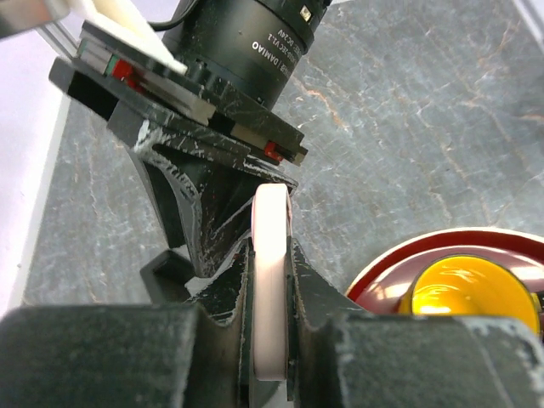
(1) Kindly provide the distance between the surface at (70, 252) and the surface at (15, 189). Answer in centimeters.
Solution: 14.3
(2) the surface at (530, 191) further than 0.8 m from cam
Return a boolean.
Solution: False
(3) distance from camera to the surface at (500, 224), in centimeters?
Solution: 35.0
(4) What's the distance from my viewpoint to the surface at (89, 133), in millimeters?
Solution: 521
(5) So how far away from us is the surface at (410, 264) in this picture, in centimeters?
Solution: 33.8
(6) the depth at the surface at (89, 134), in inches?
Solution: 20.5
